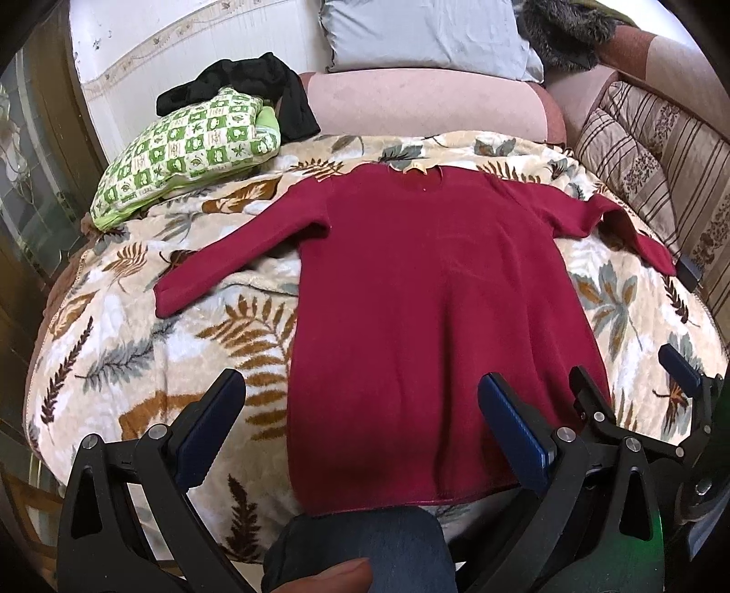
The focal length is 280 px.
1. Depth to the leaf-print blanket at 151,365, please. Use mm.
~248 millimetres
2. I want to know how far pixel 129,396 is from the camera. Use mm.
~223 millimetres
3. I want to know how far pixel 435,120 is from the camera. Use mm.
~536 millimetres
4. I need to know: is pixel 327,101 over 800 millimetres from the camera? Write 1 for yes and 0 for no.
0
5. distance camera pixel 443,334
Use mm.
~250 millimetres
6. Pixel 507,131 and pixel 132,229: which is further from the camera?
pixel 507,131
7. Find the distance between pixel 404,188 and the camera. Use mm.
~426 millimetres
